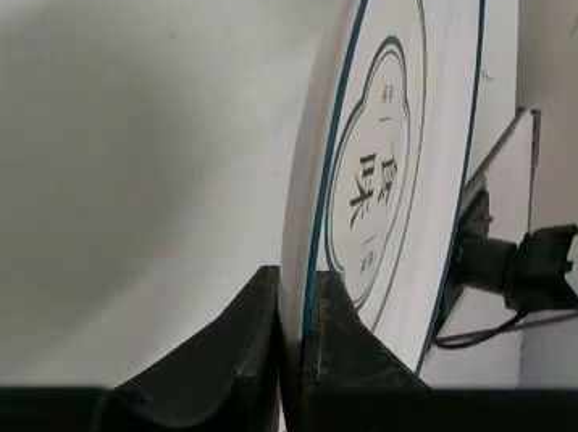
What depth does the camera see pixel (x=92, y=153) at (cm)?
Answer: It's about 28.3 cm away.
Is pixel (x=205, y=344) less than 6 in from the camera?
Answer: yes
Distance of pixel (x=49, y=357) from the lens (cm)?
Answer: Approximately 28.5 cm.
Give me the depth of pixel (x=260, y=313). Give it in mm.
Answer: Depth: 112 mm.
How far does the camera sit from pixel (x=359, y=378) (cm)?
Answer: The depth is 8.3 cm.
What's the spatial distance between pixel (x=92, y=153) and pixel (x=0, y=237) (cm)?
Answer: Close to 5.4 cm.
